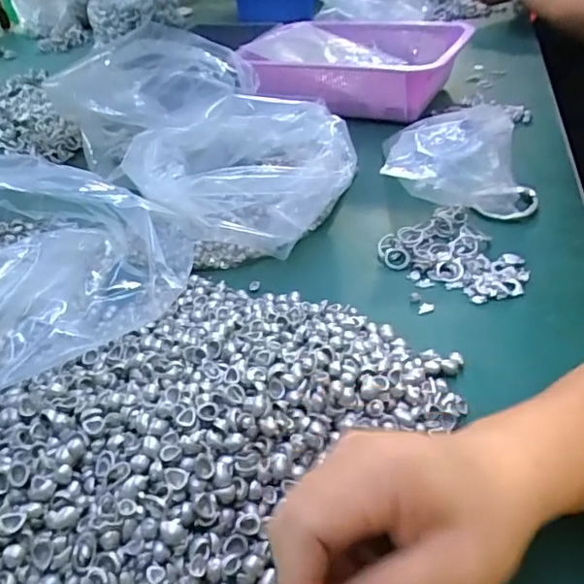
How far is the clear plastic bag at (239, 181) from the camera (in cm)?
54.2
